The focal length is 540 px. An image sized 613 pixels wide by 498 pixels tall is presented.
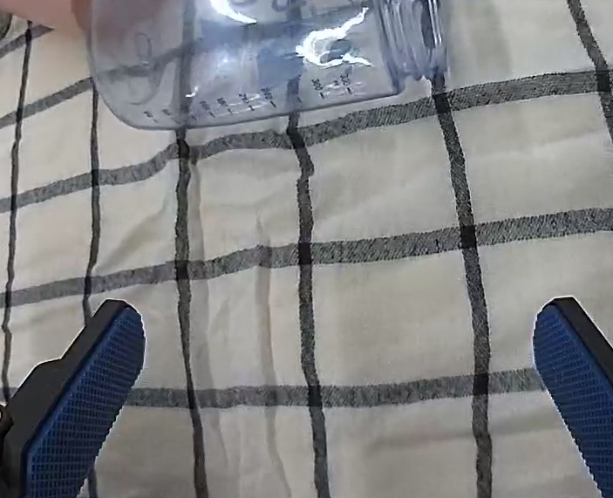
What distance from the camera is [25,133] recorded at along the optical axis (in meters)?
0.266

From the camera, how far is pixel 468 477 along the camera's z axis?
0.169m

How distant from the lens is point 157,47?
6.66 inches

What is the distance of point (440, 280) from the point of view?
182mm

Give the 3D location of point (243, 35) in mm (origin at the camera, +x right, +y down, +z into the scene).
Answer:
(-21, -67, 160)

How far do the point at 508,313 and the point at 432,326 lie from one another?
1.04 inches

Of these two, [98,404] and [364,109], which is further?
[364,109]

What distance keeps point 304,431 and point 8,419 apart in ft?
0.426

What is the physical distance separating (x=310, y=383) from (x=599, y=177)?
0.414ft

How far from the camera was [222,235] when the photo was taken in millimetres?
213

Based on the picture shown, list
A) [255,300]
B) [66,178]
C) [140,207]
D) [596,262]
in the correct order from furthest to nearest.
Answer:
[66,178]
[140,207]
[255,300]
[596,262]

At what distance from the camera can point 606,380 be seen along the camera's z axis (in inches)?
3.19

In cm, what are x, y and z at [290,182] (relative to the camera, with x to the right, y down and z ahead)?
(-0.6, -2.5, 20.7)

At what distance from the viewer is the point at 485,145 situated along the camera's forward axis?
0.182 meters

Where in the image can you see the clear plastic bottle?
(264, 21)

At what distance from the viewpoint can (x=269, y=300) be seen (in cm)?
20.3

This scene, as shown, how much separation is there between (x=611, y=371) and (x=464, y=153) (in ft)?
0.384

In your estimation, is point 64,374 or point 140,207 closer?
point 64,374
